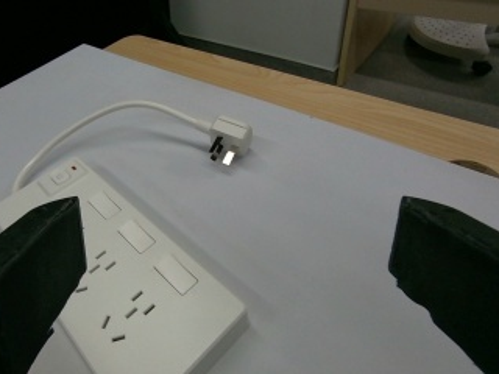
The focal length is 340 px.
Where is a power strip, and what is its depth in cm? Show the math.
Position in the image: (153, 318)
Edges: (64, 329), (157, 226)
Size in pixels = √((157 - 64)² + (329 - 226)²) = 139 px
Real size ≈ 8.7 cm
Depth = focal length · real size / size in pixels = 340 · 8.7 / 139 = 21.3 cm
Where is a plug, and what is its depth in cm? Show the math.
Position in the image: (231, 133)
Edges: (211, 136), (246, 147)
Size in pixels = √((246 - 211)² + (147 - 136)²) = 37 px
Real size ≈ 3.4 cm
Depth = focal length · real size / size in pixels = 340 · 3.4 / 37 = 31.2 cm
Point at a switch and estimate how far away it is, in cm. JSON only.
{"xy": [169, 268], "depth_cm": 22.1}
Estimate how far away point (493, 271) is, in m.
0.064
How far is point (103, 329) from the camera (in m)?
0.199
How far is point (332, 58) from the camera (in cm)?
139.1
